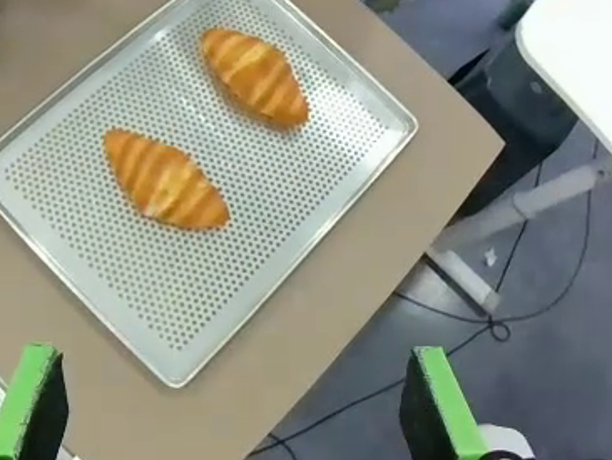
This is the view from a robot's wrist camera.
What's the as-the-crow-flies distance from pixel (318, 228) to pixel (343, 434)?
[1] 486.5cm
[2] 222.1cm
[3] 46.3cm
[4] 101.4cm
[4]
Which object has the greater depth, pixel (10, 139) or pixel (343, 434)?
[1] pixel (343, 434)
[2] pixel (10, 139)
[1]
distance from camera to pixel (283, 261)?
[1] 102.1cm
[2] 62.3cm
[2]
